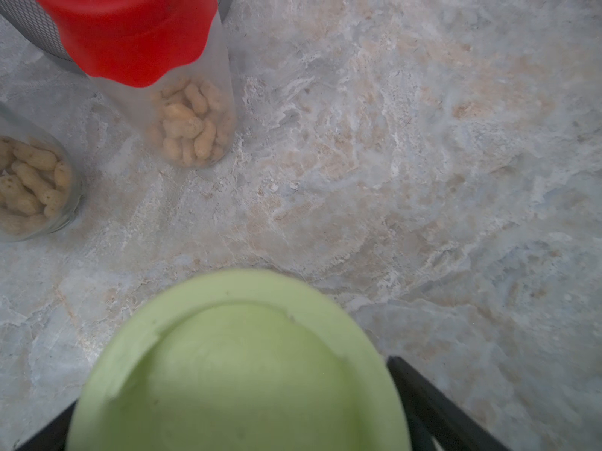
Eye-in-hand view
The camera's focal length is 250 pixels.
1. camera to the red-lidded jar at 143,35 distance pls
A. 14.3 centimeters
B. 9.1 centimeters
B
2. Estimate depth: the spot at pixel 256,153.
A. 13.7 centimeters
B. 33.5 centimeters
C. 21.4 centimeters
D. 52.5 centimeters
C
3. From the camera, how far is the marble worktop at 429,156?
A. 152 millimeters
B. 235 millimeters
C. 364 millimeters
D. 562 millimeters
B
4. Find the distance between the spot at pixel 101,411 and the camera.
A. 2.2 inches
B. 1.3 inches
A
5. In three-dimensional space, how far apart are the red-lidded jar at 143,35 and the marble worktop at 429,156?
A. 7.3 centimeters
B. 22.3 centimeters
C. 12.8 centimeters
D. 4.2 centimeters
B
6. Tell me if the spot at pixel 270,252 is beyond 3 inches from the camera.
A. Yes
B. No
A
